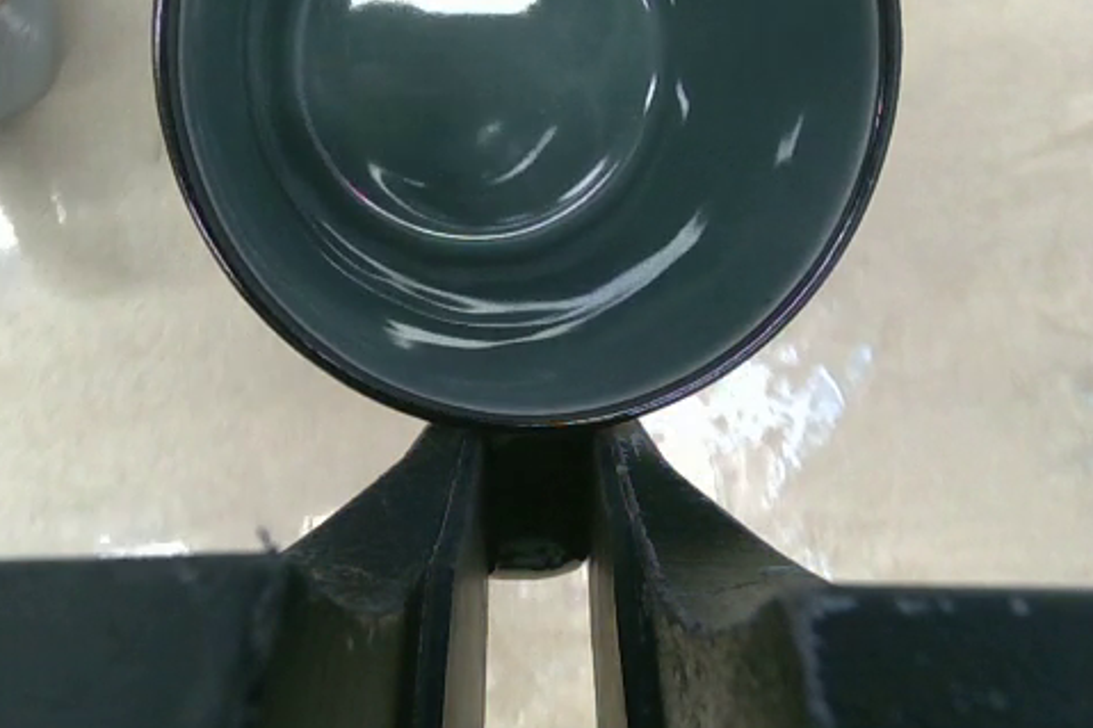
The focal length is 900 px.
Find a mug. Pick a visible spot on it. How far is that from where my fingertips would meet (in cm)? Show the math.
Where the fingertips would meet: pixel (541, 409), depth ~ 14.9 cm
Mug: pixel (528, 30), depth ~ 14.1 cm
Ahead = object depth - fingertip depth = 14.1 - 14.9 = -0.8 cm
Right of the fingertips ~ -0.2 cm
Down from the fingertips ~ -6.1 cm
Total distance = sqrt(ahead**2 + right**2 + down**2) = sqrt((-0.8)**2 + (-0.2)**2 + (-6.1)**2) = 6.2 cm
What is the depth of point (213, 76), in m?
0.113
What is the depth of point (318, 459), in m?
0.229
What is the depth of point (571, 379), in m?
0.124
